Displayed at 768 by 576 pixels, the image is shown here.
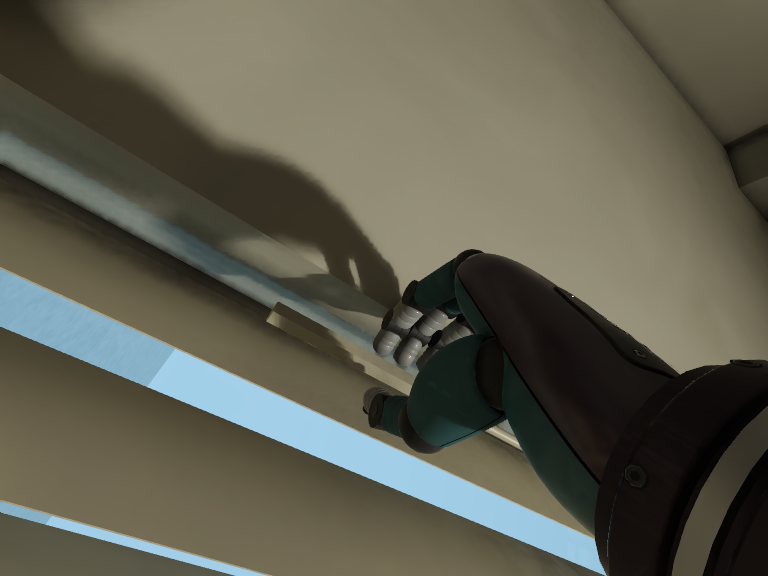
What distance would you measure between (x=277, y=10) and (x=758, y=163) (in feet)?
4.829

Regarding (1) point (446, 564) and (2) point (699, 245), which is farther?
(2) point (699, 245)

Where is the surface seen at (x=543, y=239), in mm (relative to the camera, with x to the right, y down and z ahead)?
(186, -57, 363)

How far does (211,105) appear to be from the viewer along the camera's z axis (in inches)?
8.49

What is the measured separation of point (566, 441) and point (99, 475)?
207mm

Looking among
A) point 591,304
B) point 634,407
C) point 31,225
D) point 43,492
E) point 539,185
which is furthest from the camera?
point 539,185

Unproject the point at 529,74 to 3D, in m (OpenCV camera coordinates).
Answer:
(0.228, -0.335, 0.489)

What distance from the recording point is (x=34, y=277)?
156 millimetres

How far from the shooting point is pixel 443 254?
278 millimetres

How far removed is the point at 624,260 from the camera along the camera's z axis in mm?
447

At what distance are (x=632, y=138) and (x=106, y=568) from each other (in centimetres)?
93.1

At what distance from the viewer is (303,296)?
27.1 cm

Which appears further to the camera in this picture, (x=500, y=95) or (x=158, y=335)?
(x=500, y=95)

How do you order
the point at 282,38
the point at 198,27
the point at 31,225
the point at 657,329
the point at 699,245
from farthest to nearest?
1. the point at 699,245
2. the point at 657,329
3. the point at 282,38
4. the point at 198,27
5. the point at 31,225

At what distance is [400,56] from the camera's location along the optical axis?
340mm

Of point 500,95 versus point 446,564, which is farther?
point 500,95

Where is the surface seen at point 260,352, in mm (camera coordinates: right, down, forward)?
(-83, 44, 210)

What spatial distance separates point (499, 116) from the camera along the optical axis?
403mm

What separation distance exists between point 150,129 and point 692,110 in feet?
4.968

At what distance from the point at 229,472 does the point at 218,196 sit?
17.3 cm

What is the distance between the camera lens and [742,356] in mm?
553

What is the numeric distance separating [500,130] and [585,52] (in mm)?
496

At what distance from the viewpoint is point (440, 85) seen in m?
0.360
